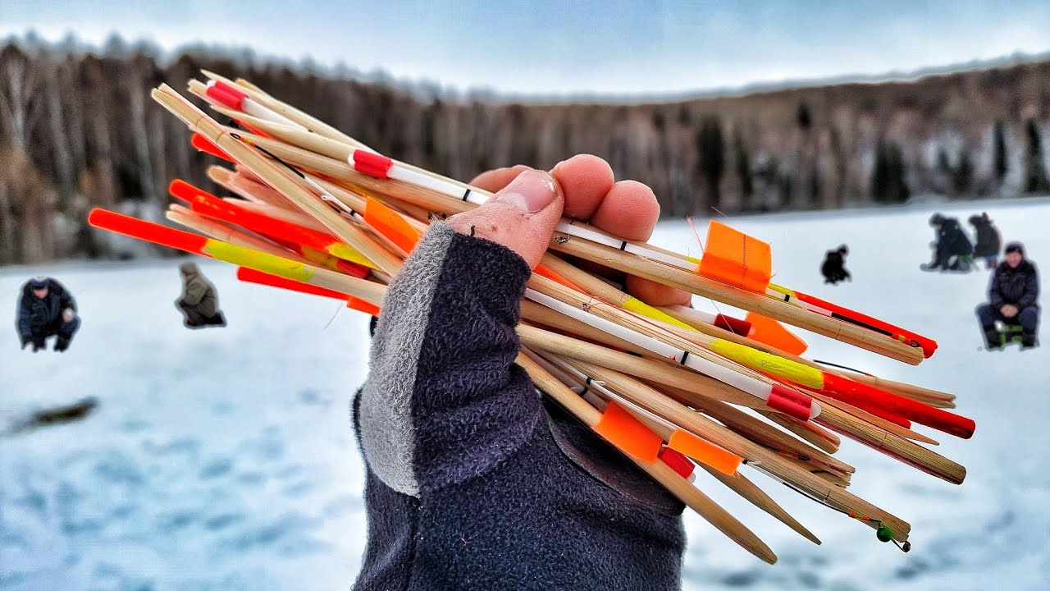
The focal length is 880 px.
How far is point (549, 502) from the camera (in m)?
0.250
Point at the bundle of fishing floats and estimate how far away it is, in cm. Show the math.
Position in the image: (574, 318)
Opposite edges: (158, 97), (959, 475)
Apparent size = √((959 - 158)² + (475 - 97)²) = 886 px
Actual size ≈ 30.2 cm
Depth = focal length · actual size / apparent size = 880 · 30.2 / 886 = 30.0 cm
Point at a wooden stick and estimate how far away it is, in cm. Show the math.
Position in the image: (655, 467)
Opposite edges: (518, 358), (774, 561)
Apparent size = √((774 - 518)² + (561 - 358)²) = 327 px
Actual size ≈ 11.0 cm
Depth = focal length · actual size / apparent size = 880 · 11.0 / 327 = 29.6 cm
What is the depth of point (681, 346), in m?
0.282
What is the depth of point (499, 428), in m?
0.244
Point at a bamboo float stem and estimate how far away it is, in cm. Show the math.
Position in the image: (736, 295)
Opposite edges: (554, 239), (919, 355)
Apparent size = √((919 - 554)² + (355 - 239)²) = 383 px
Actual size ≈ 12.5 cm
Depth = focal length · actual size / apparent size = 880 · 12.5 / 383 = 28.7 cm
